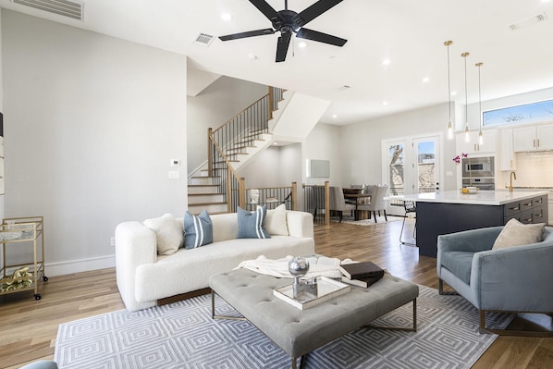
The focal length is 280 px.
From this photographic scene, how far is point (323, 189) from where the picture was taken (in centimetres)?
835

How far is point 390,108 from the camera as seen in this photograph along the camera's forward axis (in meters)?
7.72

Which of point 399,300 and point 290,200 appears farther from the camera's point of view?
point 290,200

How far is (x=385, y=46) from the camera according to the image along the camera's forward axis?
13.2 feet

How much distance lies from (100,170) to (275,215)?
233cm

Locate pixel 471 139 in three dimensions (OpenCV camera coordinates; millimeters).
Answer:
(4633, -1076, 6644)

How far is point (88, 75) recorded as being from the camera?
3.63 metres

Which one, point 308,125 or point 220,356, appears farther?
point 308,125

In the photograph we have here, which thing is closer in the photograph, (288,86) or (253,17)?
(253,17)

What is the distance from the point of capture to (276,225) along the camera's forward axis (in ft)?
11.7

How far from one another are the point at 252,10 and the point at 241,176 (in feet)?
19.0

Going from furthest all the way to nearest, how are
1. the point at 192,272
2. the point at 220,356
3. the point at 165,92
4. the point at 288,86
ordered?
the point at 288,86
the point at 165,92
the point at 192,272
the point at 220,356

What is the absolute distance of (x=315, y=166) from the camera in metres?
9.06

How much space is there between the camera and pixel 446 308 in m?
2.38

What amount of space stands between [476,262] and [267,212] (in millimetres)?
2288

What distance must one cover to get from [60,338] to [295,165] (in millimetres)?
7009

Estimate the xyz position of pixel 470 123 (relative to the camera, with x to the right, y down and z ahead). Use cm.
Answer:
(503, -158, 724)

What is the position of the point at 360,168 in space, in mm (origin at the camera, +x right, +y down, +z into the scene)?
(2795, -522, 9369)

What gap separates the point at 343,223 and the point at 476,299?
17.0 ft

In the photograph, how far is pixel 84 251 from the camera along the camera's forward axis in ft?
11.8

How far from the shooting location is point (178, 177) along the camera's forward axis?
4.27 m

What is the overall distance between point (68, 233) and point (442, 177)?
7910 mm

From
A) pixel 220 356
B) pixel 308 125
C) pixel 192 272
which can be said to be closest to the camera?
pixel 220 356
